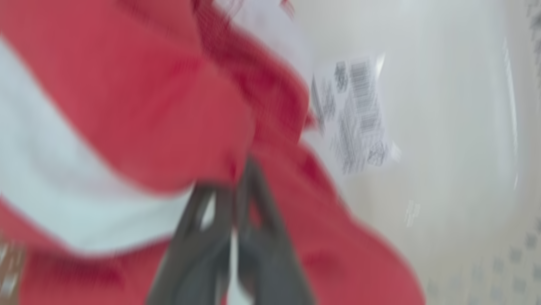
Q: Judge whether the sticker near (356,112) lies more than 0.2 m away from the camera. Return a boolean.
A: true
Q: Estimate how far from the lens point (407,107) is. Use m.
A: Estimated at 0.260 m.
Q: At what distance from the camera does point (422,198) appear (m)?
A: About 0.263 m from the camera.
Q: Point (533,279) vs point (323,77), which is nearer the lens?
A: That would be point (533,279).
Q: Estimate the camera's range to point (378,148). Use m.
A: 0.259 m.
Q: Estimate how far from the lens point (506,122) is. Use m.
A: Maybe 0.257 m.
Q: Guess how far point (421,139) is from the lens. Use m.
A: Estimated at 0.262 m.
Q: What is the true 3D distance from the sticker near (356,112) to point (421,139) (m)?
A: That's roughly 0.042 m.
